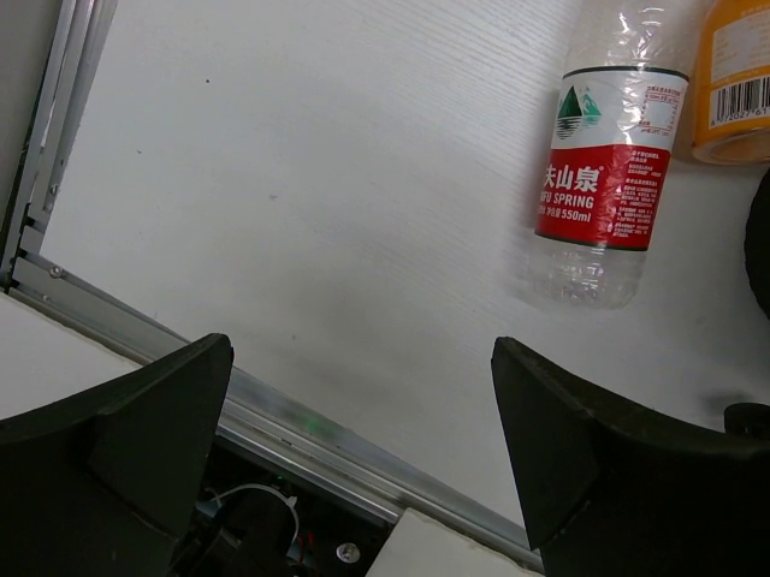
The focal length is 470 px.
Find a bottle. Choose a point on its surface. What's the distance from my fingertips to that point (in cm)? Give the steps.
Where the fingertips would meet: at (358, 346), depth ≈ 14.9 cm
Bottle: at (632, 48), depth ≈ 23.1 cm
Forward = object depth − fingertip depth = 23.1 − 14.9 = 8.2 cm
Right of the fingertips ≈ 13.2 cm
Down from the fingertips ≈ -13.8 cm
Distance = √(forward² + right² + down²) = √(8.2² + 13.2² + (-13.8)²) = 20.8 cm
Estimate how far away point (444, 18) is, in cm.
29.1
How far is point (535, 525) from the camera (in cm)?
10.8
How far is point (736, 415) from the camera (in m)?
0.293
